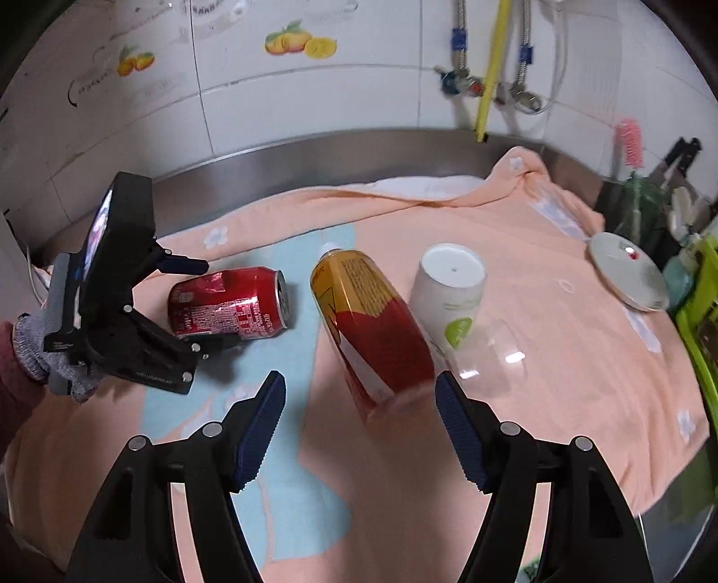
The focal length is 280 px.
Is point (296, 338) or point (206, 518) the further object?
point (296, 338)

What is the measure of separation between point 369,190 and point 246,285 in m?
0.24

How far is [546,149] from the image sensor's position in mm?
421

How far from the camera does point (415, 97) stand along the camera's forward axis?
341 mm

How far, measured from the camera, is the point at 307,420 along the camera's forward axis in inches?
7.99

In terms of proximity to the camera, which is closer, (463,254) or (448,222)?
(463,254)

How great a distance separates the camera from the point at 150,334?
0.15m

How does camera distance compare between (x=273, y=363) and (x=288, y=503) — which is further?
(x=273, y=363)

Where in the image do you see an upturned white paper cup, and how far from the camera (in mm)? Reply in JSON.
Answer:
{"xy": [448, 296], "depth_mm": 185}

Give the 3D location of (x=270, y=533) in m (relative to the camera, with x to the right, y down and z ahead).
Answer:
(-0.063, 0.165, 0.140)

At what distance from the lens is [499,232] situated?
360 millimetres

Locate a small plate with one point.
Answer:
(628, 278)

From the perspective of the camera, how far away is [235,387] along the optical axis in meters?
0.22

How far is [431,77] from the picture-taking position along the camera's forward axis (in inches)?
12.44

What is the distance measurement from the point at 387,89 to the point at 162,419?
0.51 m

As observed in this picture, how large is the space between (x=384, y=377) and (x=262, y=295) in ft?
0.41

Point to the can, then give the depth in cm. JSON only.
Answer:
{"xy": [233, 303], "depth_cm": 21.5}

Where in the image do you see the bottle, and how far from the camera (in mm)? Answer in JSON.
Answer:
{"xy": [373, 327], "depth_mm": 180}

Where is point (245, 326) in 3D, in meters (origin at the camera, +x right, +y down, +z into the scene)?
(-0.096, 0.018, 0.222)

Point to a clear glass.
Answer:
(489, 354)

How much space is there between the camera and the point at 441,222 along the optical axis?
1.224ft

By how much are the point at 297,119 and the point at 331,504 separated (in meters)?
0.45
